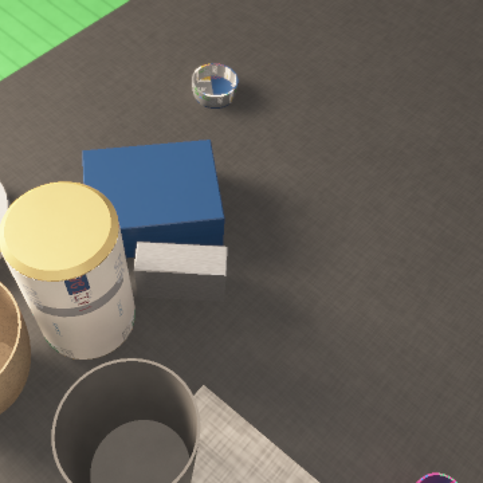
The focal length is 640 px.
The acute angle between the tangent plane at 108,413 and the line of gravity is 3 degrees.
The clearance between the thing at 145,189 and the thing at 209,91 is 7 cm.
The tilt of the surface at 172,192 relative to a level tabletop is 0 degrees.
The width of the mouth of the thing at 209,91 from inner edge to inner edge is 4 cm.
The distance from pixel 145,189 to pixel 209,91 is 15 cm.
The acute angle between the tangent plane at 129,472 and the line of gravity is 90 degrees.
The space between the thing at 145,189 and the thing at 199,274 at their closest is 1 cm.
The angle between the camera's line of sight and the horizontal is 58 degrees.
